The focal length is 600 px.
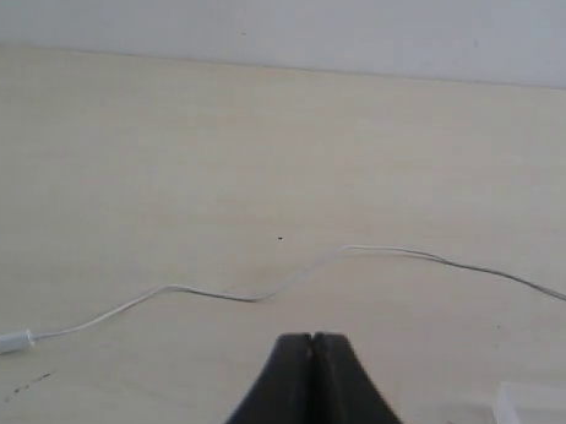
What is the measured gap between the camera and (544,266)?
1.389ft

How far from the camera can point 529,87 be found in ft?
2.25

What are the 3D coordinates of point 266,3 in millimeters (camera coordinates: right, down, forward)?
(-17, -223, 649)

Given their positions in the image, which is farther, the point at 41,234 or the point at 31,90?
the point at 31,90

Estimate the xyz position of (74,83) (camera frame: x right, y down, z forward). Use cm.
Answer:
(-20.7, -12.7, 61.5)

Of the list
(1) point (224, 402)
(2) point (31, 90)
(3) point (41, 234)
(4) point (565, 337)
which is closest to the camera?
(1) point (224, 402)

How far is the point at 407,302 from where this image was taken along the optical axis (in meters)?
0.39

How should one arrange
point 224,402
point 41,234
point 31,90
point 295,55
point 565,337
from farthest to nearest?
point 295,55 → point 31,90 → point 41,234 → point 565,337 → point 224,402

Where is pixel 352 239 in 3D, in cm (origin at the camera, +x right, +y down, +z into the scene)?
(5.1, 2.0, 43.7)

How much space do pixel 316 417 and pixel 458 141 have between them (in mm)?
510

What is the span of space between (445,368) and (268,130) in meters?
0.30

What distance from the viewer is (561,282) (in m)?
0.41

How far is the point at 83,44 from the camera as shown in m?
0.69

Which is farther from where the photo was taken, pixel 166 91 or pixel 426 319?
pixel 166 91

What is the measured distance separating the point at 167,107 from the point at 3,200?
19.1 centimetres

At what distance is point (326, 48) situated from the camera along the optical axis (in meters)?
0.68

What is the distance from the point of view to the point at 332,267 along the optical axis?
0.41 meters

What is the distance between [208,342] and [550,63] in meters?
0.54

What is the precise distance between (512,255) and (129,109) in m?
0.37

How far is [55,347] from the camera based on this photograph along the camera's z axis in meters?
0.34

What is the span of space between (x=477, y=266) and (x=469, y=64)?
34.7 cm

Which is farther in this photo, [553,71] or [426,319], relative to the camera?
[553,71]

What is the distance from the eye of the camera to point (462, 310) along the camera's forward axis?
0.38 m
